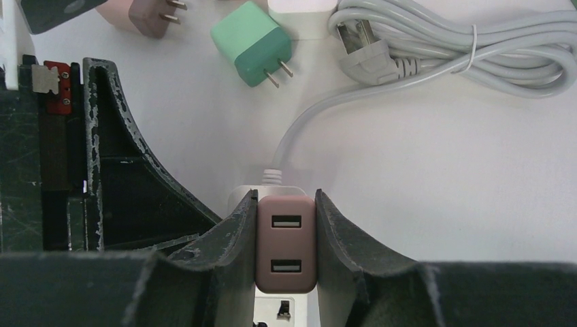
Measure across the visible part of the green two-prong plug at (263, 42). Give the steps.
Real span: about 4.0 cm
Endpoints: (235, 65), (280, 29)
Apparent span = sqrt((280 - 235)^2 + (65 - 29)^2) = 58 px
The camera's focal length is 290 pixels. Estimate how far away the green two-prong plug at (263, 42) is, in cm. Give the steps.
Distance = focal length * real span / apparent span = 290 * 4.0 / 58 = 20.0 cm
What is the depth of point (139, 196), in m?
0.130
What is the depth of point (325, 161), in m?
0.210
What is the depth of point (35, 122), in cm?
9.7
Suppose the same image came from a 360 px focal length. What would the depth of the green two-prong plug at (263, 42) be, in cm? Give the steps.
Distance = focal length * real span / apparent span = 360 * 4.0 / 58 = 24.8 cm
